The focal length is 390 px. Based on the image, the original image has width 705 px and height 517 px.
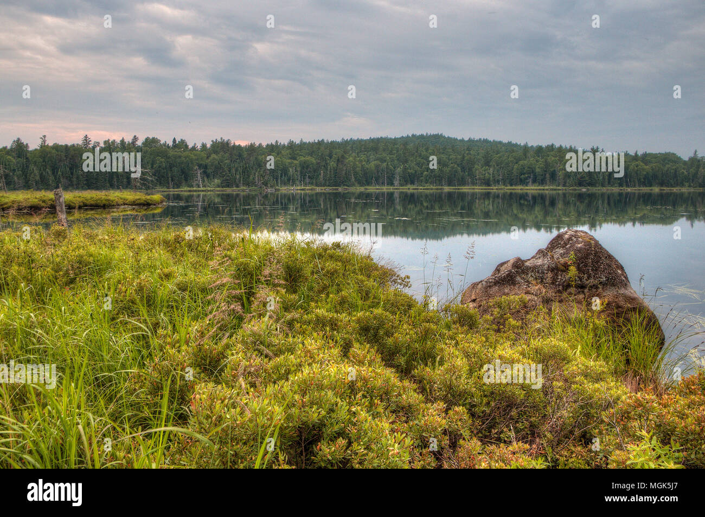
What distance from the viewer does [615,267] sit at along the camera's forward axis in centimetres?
750

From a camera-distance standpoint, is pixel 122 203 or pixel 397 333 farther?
pixel 122 203

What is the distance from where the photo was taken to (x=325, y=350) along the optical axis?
11.1ft

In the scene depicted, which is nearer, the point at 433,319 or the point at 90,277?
the point at 433,319

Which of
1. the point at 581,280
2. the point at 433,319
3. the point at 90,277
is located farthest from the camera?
the point at 581,280

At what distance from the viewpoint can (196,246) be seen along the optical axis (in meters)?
8.60

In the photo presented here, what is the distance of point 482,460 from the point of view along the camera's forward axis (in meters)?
2.52

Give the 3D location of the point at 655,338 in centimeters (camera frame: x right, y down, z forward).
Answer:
(490, 130, 636)

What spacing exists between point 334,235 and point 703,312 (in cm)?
1278

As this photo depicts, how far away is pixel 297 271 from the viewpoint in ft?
20.2

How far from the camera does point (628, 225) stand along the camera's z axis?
2538 centimetres

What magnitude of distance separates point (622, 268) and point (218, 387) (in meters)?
8.11

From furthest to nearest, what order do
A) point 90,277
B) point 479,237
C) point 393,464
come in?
1. point 479,237
2. point 90,277
3. point 393,464

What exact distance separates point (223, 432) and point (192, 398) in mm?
465

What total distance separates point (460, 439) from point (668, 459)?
1.22 meters

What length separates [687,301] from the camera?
9.64 metres

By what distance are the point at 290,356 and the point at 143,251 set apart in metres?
5.67

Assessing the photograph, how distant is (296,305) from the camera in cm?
542

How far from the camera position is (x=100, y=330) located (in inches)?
158

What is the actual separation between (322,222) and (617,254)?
1492cm

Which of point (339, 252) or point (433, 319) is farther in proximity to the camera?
point (339, 252)

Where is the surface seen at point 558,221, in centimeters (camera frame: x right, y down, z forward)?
(1497, -268, 2858)

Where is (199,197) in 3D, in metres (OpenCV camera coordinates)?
(-26.53, -10.65, 68.44)
